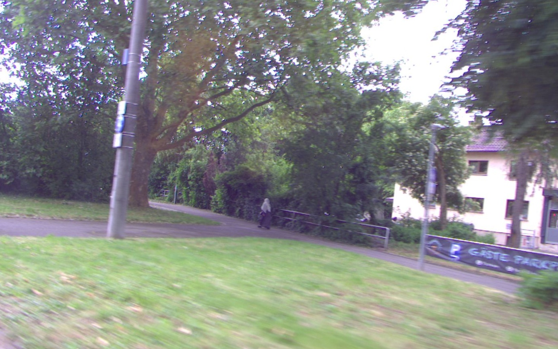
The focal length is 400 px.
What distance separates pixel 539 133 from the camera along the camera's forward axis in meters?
9.38

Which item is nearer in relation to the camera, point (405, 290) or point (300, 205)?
point (405, 290)

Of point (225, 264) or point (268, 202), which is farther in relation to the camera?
point (268, 202)

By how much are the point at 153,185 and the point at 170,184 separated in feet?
12.4

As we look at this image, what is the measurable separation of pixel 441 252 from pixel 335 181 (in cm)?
640

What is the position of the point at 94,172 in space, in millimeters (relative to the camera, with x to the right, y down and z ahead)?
(-8471, -32, 18967)

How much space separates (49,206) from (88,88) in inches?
323

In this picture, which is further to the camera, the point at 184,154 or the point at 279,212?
the point at 184,154

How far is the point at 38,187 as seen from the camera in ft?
63.0

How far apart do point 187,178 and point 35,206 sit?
702 inches

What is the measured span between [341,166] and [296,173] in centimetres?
439

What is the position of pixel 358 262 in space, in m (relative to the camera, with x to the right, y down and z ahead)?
(2.15, 2.30, 10.48)

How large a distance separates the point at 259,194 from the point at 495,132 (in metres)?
17.2

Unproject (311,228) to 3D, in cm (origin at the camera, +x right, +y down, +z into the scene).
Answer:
(176, 274, 2076)

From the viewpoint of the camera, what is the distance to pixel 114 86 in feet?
65.2

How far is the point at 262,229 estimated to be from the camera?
1985 centimetres

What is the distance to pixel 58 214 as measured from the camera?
1381 cm

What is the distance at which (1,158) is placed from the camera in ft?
63.4

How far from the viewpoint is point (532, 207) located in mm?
26659

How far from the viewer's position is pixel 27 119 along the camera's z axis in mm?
18063

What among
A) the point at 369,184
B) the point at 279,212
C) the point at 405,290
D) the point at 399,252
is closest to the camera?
the point at 405,290

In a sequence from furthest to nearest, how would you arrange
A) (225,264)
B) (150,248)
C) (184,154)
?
(184,154) > (150,248) > (225,264)

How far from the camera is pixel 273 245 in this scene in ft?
39.0
